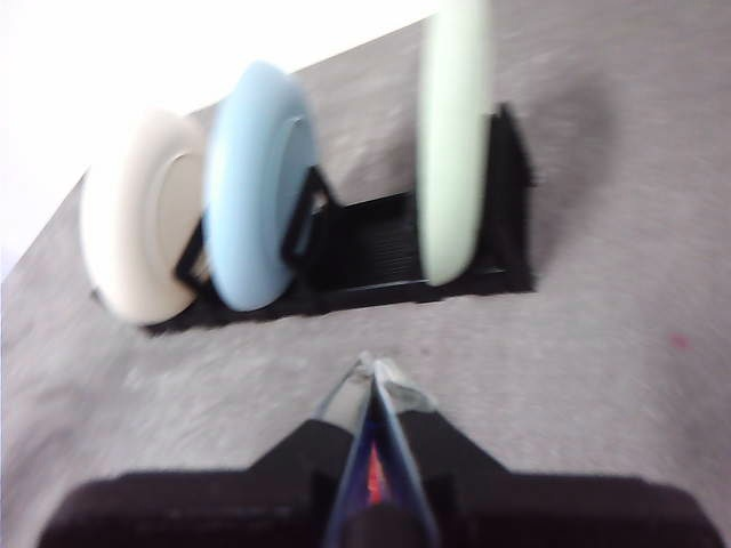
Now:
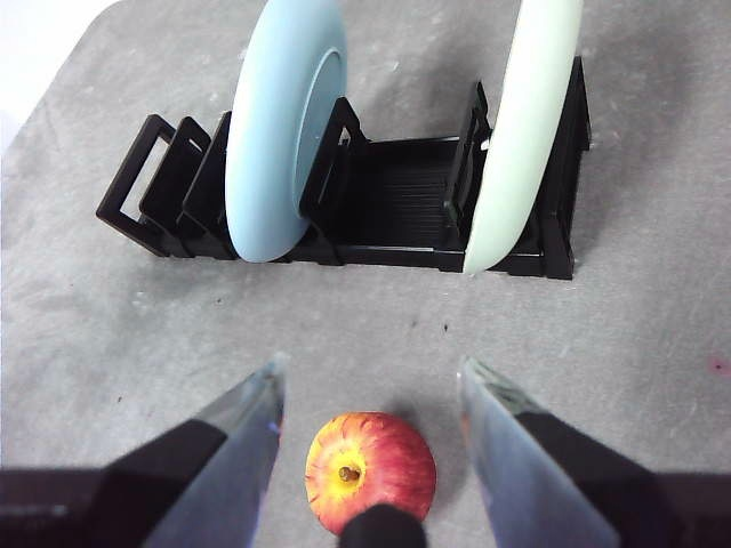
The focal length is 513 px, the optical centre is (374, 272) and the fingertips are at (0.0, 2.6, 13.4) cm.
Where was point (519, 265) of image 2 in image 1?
[484, 285]
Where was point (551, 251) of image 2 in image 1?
[510, 267]
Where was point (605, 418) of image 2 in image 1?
[584, 407]
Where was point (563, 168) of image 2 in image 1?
[504, 181]
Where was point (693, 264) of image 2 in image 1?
[642, 261]
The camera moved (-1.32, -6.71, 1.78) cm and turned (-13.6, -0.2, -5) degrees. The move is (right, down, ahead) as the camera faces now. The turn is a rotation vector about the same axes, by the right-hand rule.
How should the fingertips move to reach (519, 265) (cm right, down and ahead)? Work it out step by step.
Match in image 1: (484, 285)
Lens distortion: small
Without the rotation = (484, 285) rotated by (13.6, 0.2, 5) degrees = (492, 172)
Parallax in y = 172 - 265 = -93 px
Pixels from centre = 172 - 272 = -100 px
Depth = (focal length * move down - pixels from centre * move ahead) / parallax = (513 * (-6.71) - (-100) * 1.78) / (-93) = (-3442.23 - (-178)) / (-93) = -3264.23 / (-93) = 35.1 cm
Right of the camera = (x - centre x) * depth / focal length = (519 - 374) * 35.1 / 513 = 9.9 cm
Down from the camera = (y - centre y) * depth / focal length = (265 - 272) * 35.1 / 513 = -0.5 cm
Offset = (right, down, depth) - fingertips = (9.9, -0.5, 35.1) - (0.0, 2.6, 13.4) = (9.9, -3.1, 21.7) cm
Is that point where the fingertips would close? no
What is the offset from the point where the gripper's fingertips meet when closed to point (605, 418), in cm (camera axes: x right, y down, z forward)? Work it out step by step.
Match in image 1: (584, 407)
Lens distortion: small
Without the rotation = (584, 407) rotated by (13.6, 0.2, 5) degrees = (571, 300)
Parallax in y = 300 - 418 = -118 px
Pixels from centre = 300 - 272 = 28 px
Depth = (focal length * move down - pixels from centre * move ahead) / parallax = (513 * (-6.71) - 28 * 1.78) / (-118) = (-3442.23 - 49.84) / (-118) = -3492.07 / (-118) = 29.6 cm
Right of the camera = (x - centre x) * depth / focal length = (605 - 374) * 29.6 / 513 = 13.3 cm
Down from the camera = (y - centre y) * depth / focal length = (418 - 272) * 29.6 / 513 = 8.4 cm
Offset = (right, down, depth) - fingertips = (13.3, 8.4, 29.6) - (0.0, 2.6, 13.4) = (13.3, 5.8, 16.2) cm
Is that point where the fingertips would close? no
